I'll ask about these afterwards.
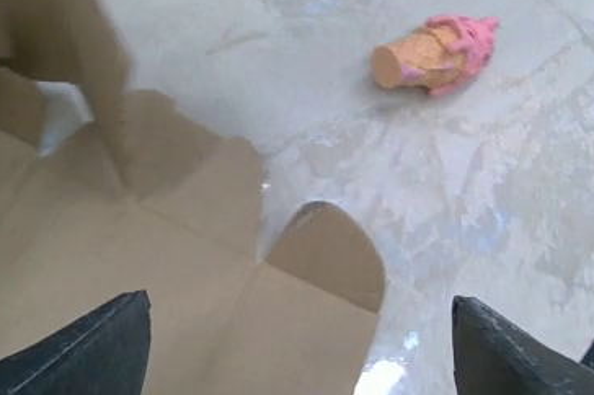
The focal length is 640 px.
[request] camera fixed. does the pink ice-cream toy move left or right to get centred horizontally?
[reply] left
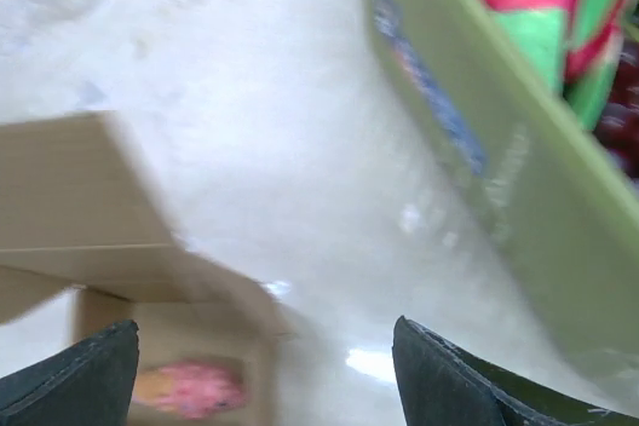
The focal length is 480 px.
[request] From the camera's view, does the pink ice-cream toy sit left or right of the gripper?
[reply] left
